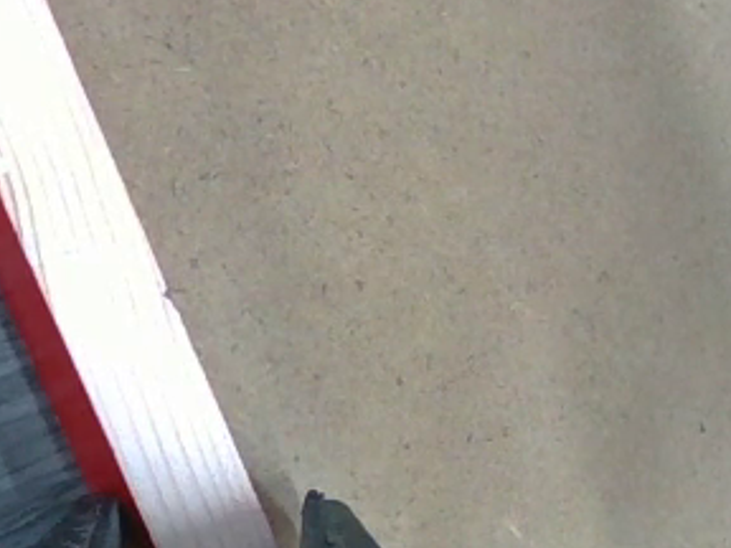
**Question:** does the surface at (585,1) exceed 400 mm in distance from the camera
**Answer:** no

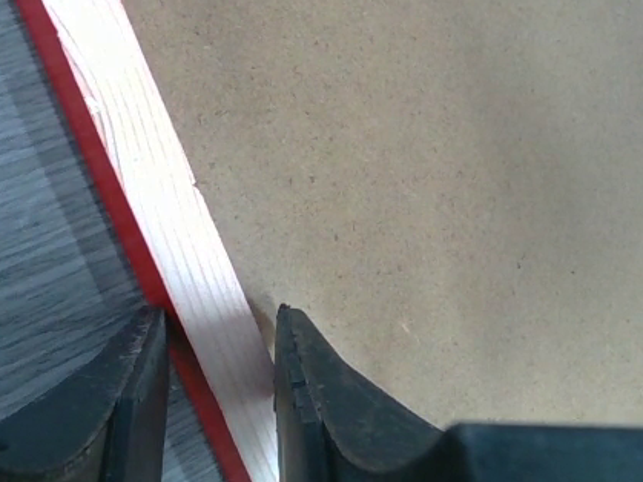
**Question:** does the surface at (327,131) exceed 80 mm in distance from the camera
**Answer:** yes

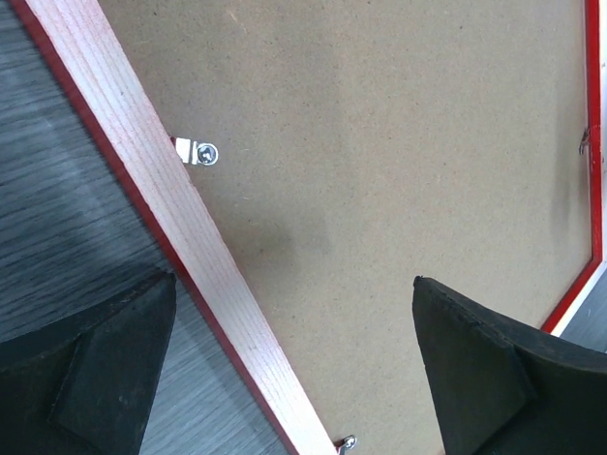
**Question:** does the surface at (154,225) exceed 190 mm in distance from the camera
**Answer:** no

